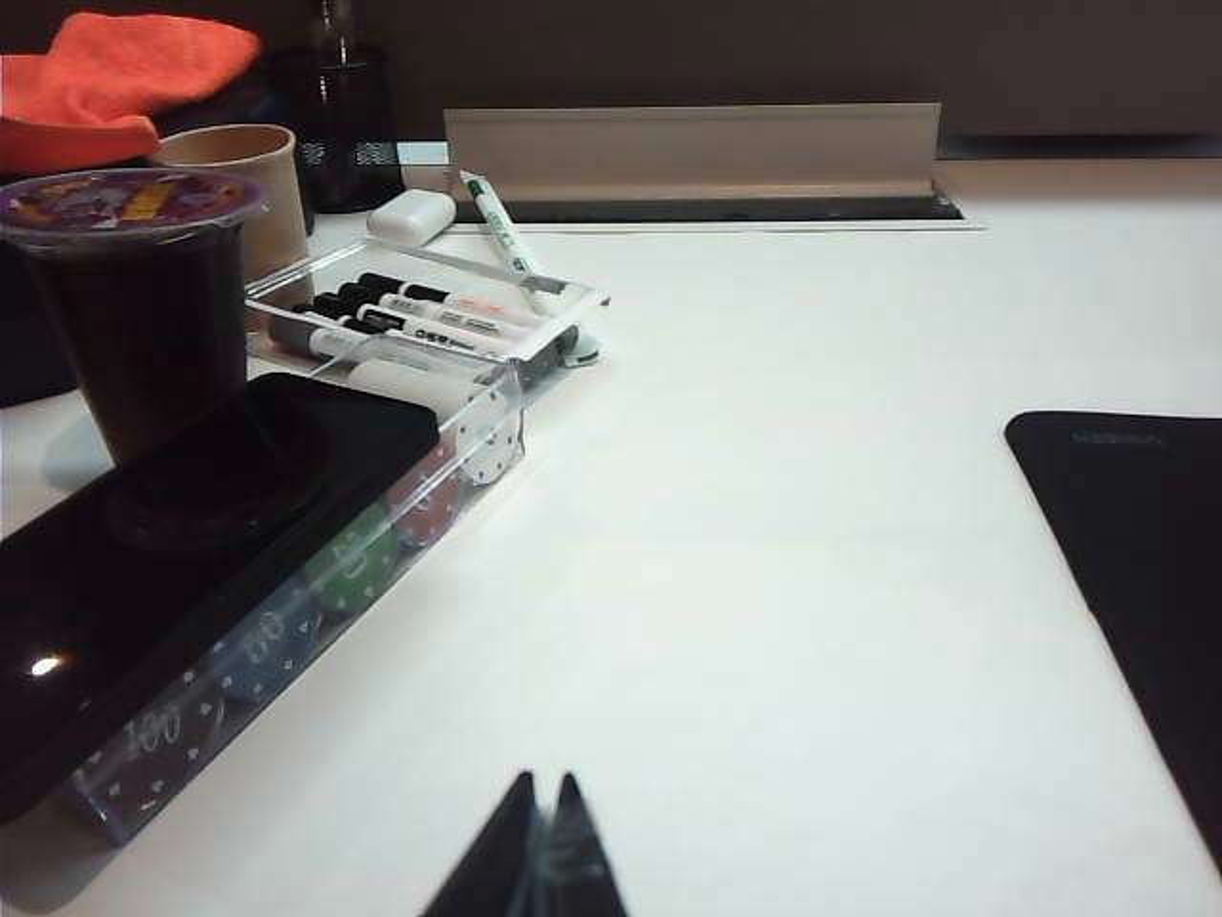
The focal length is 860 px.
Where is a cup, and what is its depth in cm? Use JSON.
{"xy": [134, 249], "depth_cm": 27.4}
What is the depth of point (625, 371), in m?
0.43
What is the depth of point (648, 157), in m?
0.66
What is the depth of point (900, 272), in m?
0.52
